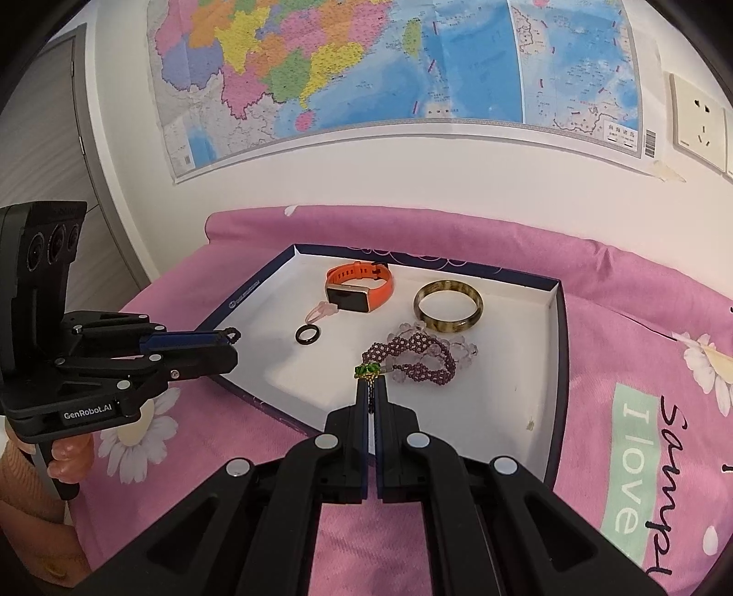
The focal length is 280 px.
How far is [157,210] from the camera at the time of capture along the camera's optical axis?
731 mm

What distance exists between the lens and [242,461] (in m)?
0.067

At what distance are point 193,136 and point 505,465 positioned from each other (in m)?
0.700

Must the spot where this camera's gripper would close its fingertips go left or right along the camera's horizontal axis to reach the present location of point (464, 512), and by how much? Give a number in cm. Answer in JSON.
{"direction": "right", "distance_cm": 2.1}

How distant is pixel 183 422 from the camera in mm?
191

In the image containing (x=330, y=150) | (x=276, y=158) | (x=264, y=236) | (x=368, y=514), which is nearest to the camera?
(x=368, y=514)

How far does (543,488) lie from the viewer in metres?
0.053

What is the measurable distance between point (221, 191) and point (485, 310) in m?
0.554

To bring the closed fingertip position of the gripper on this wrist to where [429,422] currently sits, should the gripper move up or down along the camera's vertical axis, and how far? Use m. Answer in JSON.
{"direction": "down", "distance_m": 0.031}

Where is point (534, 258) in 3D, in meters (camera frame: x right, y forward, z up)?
(0.180, 0.261, 0.064)

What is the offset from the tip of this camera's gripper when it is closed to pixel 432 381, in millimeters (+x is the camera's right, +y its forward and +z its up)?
(44, 63, -9)

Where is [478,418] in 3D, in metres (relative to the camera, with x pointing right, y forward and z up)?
(0.072, 0.164, -0.066)

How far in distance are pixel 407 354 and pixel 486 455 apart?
3.54 inches

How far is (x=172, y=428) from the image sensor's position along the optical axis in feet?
0.614

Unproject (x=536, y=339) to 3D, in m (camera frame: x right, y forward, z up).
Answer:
(0.138, 0.201, -0.018)

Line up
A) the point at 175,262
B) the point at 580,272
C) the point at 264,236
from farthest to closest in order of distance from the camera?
the point at 175,262 > the point at 264,236 > the point at 580,272

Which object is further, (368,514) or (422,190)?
(422,190)

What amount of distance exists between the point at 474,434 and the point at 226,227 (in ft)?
1.843

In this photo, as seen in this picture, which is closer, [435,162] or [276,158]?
[435,162]

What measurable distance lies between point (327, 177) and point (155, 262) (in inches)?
48.30

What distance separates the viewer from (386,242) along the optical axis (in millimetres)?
352

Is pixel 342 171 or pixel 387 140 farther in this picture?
pixel 342 171

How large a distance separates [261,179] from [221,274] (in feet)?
0.605

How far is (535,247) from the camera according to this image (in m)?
0.257

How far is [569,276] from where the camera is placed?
0.247 m

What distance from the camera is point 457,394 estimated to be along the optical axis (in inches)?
7.11

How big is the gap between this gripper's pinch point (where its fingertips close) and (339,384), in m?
0.079
